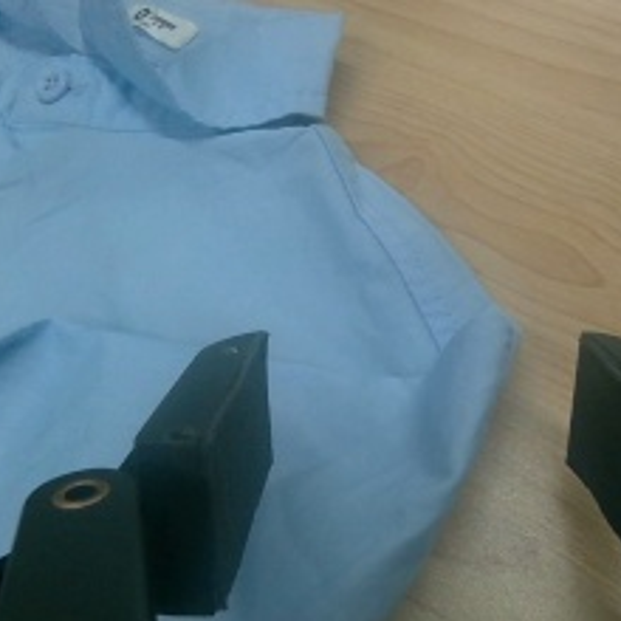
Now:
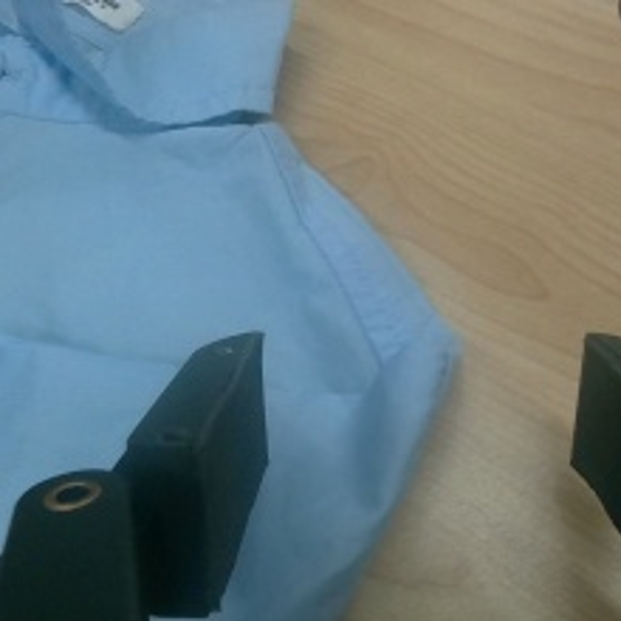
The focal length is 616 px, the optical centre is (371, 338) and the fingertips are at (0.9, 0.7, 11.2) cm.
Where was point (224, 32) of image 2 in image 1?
[277, 45]
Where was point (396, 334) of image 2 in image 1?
[453, 320]
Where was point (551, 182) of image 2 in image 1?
[601, 175]
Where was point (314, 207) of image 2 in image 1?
[369, 202]
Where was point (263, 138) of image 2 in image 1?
[319, 138]
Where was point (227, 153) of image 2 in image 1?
[283, 153]
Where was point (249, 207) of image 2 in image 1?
[306, 203]
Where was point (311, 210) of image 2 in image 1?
[367, 204]
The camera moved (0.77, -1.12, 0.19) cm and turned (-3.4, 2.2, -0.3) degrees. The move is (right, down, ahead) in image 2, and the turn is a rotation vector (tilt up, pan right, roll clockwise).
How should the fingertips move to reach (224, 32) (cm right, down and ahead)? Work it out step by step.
In image 1: (277, 45)
Lens distortion: small
Corrected for the turn = (277, 45) rotated by (3.4, -2.2, 0.3) degrees = (251, -4)
Shift in y = -4 - 32 = -36 px
Pixels from centre = -4 - 338 = -342 px
Depth = (focal length · move down - pixels from centre · move ahead) / shift = (616 · (-1.12) - (-342) · 0.19) / (-36) = (-689.92 - (-64.98)) / (-36) = -624.94 / (-36) = 17.4 cm
Right of the camera = (x - centre x) · depth / focal length = (224 - 371) · 17.4 / 616 = -4.2 cm
Down from the camera = (y - centre y) · depth / focal length = (32 - 338) · 17.4 / 616 = -8.6 cm
Offset = (right, down, depth) - fingertips = (-4.2, -8.6, 17.4) - (0.9, 0.7, 11.2) = (-5.1, -9.3, 6.2) cm
Would the fingertips close on that exact spot? no
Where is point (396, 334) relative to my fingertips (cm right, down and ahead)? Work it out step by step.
In image 1: (453, 320)
Lens distortion: small
Corrected for the turn = (453, 320) rotated by (3.4, -2.2, 0.3) degrees = (429, 284)
Shift in y = 284 - 334 = -50 px
Pixels from centre = 284 - 338 = -54 px
Depth = (focal length · move down - pixels from centre · move ahead) / shift = (616 · (-1.12) - (-54) · 0.19) / (-50) = (-689.92 - (-10.26)) / (-50) = -679.66 / (-50) = 13.6 cm
Right of the camera = (x - centre x) · depth / focal length = (396 - 371) · 13.6 / 616 = 0.6 cm
Down from the camera = (y - centre y) · depth / focal length = (334 - 338) · 13.6 / 616 = -0.1 cm
Offset = (right, down, depth) - fingertips = (0.6, -0.1, 13.6) - (0.9, 0.7, 11.2) = (-0.3, -0.8, 2.4) cm
Would the fingertips close on that exact spot? no
